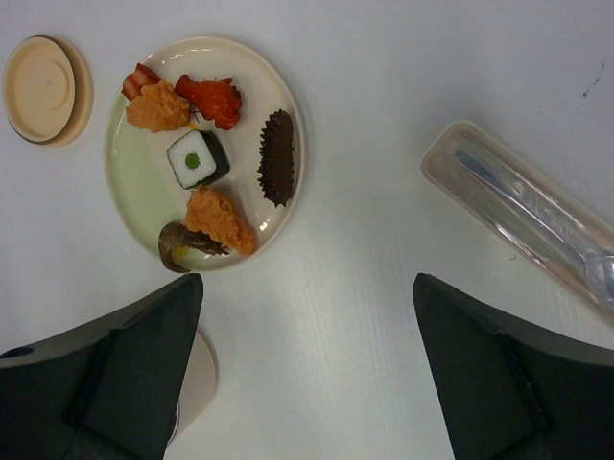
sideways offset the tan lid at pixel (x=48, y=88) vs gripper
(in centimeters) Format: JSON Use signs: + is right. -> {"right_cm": -27.1}
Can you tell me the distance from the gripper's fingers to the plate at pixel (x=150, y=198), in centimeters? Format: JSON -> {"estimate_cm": 27.1}
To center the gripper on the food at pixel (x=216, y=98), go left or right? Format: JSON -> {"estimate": "left"}
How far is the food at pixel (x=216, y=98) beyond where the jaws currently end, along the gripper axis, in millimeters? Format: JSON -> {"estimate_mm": 199}
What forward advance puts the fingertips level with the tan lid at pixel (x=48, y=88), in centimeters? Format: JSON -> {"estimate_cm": 28.5}
